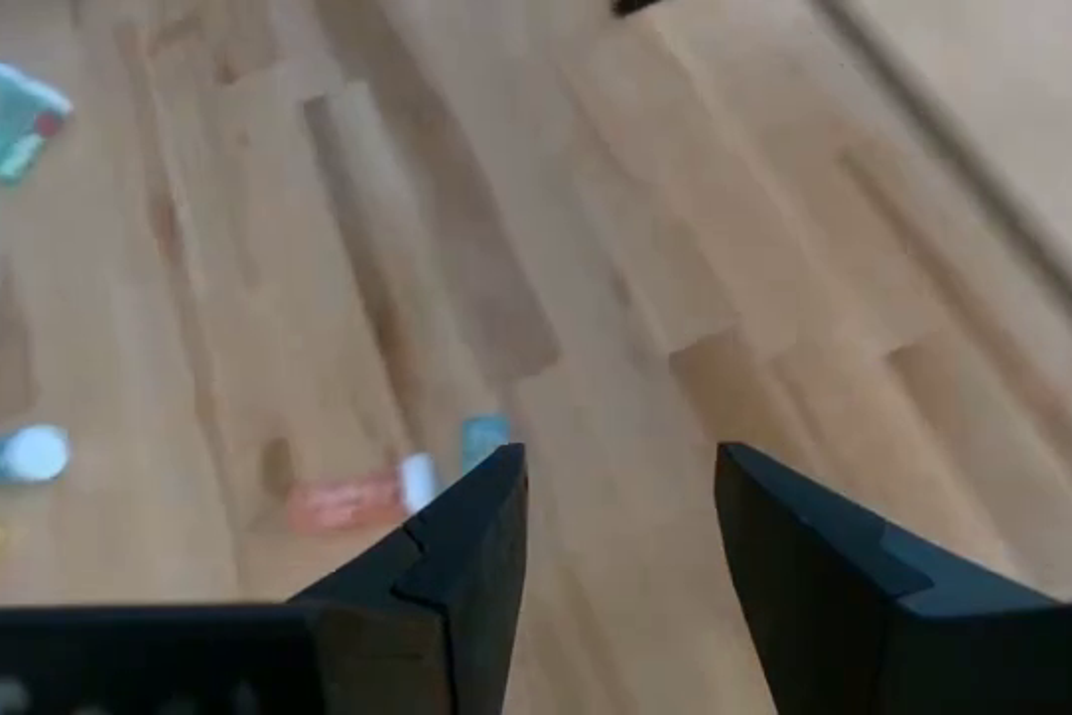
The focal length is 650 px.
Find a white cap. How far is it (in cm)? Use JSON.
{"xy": [34, 453], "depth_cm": 31.5}
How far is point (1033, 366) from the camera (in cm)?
29.6
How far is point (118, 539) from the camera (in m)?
0.312
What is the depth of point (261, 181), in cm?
38.2
